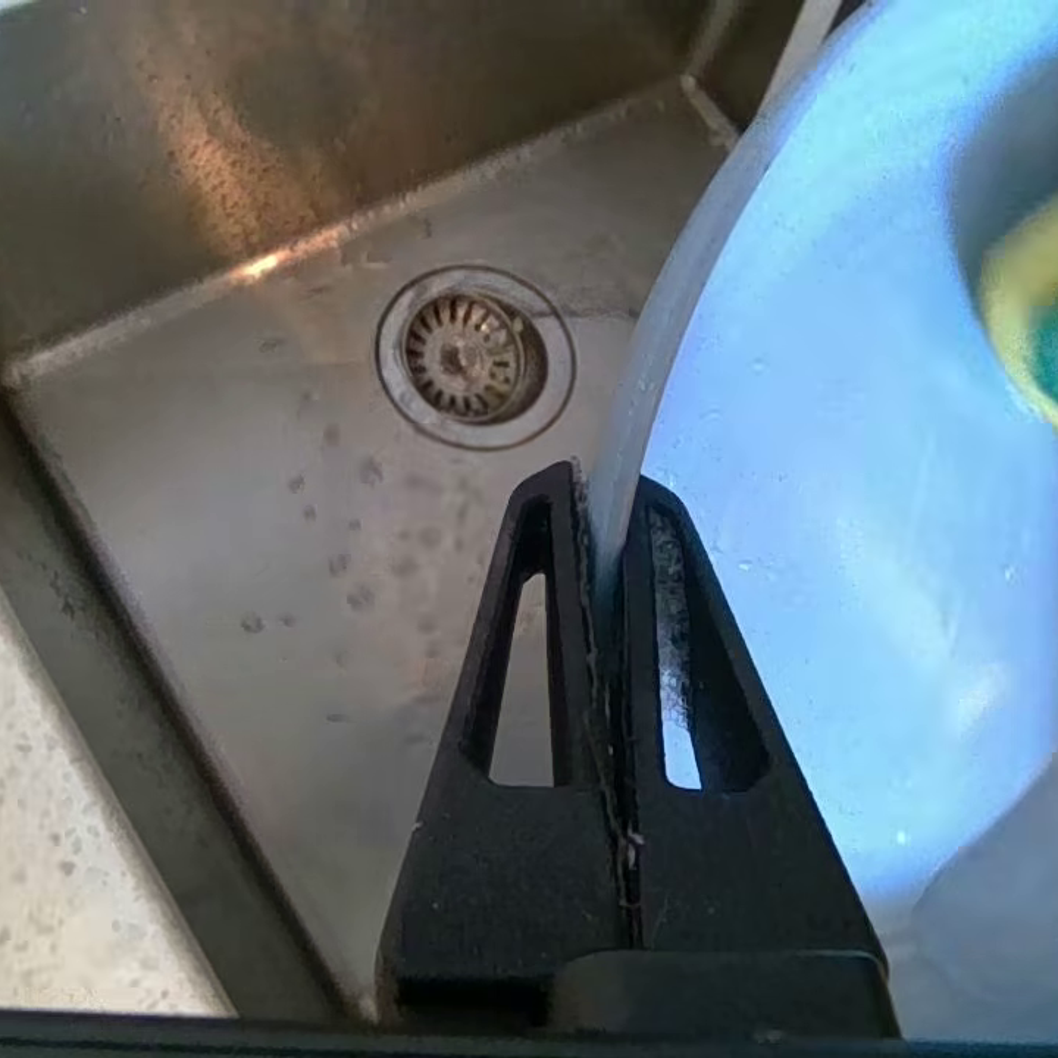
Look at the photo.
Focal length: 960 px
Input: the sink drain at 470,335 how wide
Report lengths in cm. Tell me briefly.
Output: Close to 11.2 centimetres.
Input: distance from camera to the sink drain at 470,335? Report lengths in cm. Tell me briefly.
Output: 54.5 centimetres from the camera.
